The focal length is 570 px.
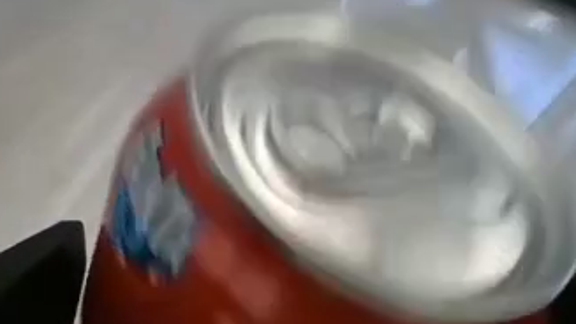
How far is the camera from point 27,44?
0.242 m

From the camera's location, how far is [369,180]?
7.8 centimetres

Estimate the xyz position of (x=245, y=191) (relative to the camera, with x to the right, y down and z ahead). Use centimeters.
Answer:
(-0.5, 0.4, 7.1)

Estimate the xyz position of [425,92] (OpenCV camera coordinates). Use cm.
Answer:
(2.1, -1.1, 9.0)

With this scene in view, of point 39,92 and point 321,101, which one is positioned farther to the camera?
point 39,92

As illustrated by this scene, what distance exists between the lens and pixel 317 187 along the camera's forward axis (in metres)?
0.075

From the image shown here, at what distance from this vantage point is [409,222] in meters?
0.076

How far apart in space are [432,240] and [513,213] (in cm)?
1.4

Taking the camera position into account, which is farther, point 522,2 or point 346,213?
point 522,2

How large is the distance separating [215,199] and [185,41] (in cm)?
23.2

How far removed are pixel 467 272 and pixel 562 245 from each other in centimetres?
1.6

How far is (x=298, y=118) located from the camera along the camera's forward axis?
80mm

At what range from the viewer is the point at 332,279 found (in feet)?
0.221

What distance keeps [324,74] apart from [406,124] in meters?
0.014

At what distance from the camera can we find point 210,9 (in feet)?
1.048

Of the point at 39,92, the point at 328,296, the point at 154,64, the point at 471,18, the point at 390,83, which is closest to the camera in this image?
the point at 328,296

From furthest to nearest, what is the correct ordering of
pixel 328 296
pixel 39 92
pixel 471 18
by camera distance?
pixel 471 18 → pixel 39 92 → pixel 328 296

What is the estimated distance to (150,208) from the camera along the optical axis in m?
0.075

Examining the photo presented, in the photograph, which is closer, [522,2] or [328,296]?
[328,296]

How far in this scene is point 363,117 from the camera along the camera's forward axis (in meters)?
0.084

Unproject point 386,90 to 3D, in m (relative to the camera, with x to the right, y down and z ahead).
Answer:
(0.015, -0.011, 0.088)

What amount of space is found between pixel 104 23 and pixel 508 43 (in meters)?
0.303
